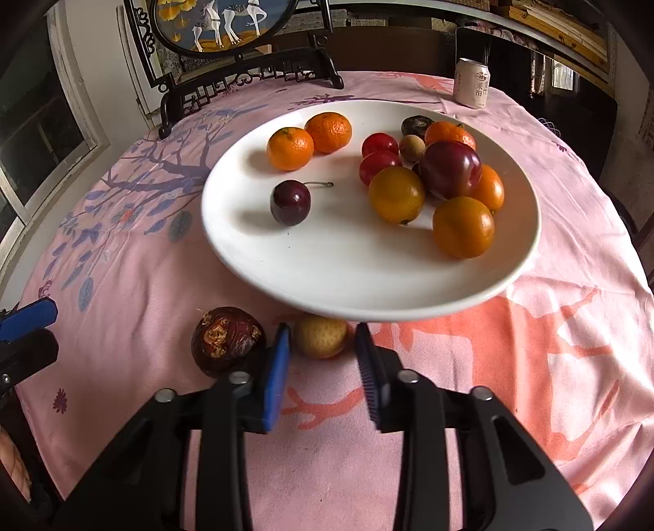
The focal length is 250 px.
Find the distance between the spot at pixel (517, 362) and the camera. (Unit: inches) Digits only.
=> 3.9
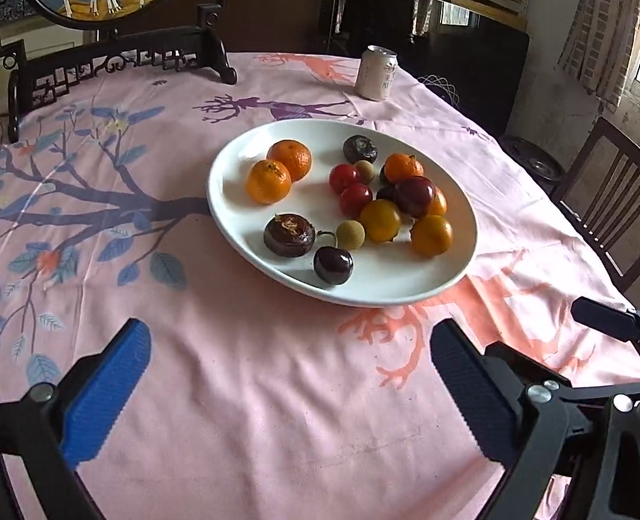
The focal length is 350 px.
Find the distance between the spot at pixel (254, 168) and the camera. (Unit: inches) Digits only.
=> 11.4
